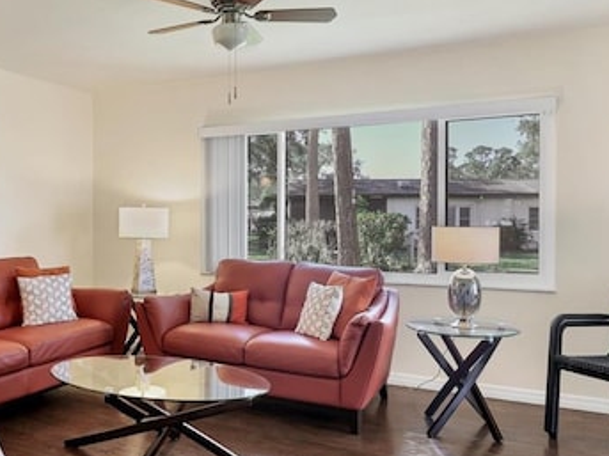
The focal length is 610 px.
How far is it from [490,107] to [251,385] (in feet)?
8.83

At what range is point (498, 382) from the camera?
452cm

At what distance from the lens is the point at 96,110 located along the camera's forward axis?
5.72 m

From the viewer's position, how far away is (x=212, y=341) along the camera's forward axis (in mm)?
3979

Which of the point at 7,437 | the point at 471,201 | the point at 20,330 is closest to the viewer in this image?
the point at 7,437

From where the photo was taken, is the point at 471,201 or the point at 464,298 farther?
the point at 471,201

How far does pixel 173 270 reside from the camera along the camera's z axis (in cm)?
545

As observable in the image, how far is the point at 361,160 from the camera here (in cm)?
498

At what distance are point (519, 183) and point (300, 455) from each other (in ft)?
8.18

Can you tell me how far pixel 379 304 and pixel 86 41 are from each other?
2650 millimetres

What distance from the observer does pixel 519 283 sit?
4509 mm

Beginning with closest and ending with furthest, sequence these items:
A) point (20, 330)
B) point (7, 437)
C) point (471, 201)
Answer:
point (7, 437), point (20, 330), point (471, 201)

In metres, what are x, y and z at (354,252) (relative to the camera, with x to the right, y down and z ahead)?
(0.37, 0.20, 5.01)

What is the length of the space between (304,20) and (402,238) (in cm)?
226

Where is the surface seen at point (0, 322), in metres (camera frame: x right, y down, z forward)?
(-2.14, 0.67, 4.05)

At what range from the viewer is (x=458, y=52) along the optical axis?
4.61m

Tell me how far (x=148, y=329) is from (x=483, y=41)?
10.1 ft

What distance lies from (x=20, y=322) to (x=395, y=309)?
8.64 feet

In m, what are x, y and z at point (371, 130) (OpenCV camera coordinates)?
(0.50, -0.76, 4.93)

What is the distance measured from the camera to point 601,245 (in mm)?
4328

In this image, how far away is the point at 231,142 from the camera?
17.1 feet

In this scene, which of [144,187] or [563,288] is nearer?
[563,288]

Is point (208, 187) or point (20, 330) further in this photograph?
point (208, 187)
